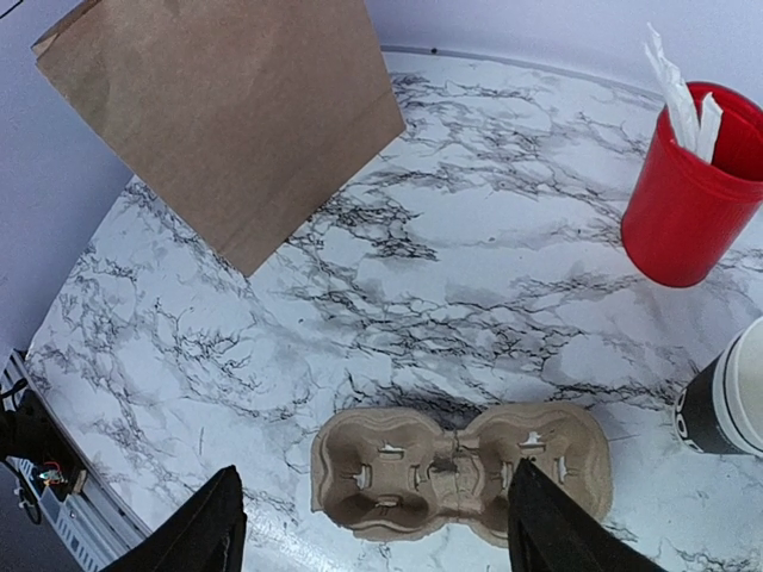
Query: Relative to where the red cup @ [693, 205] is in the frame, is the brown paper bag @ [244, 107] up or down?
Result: up
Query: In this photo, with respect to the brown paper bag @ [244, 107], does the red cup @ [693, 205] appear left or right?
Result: right
